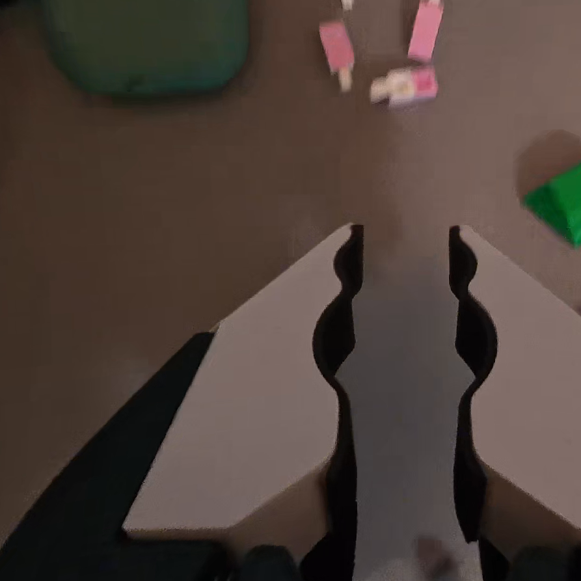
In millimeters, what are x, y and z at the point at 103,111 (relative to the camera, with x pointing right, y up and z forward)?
(-57, 58, 188)

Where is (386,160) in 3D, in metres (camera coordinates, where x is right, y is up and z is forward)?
(0.034, 0.044, 0.173)

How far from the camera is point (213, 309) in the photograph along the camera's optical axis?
0.182 m

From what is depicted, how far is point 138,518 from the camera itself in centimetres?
7.2

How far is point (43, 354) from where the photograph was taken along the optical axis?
19.0cm

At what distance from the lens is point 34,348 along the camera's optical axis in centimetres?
19.0

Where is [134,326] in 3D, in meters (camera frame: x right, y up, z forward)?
(-0.047, -0.012, 0.186)

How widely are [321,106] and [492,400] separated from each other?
0.129 meters

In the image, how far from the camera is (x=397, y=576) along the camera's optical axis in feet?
0.562

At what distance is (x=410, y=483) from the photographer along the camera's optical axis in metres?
0.171

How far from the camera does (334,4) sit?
17.7 centimetres

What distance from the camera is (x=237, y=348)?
3.81 inches

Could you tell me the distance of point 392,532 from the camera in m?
0.172
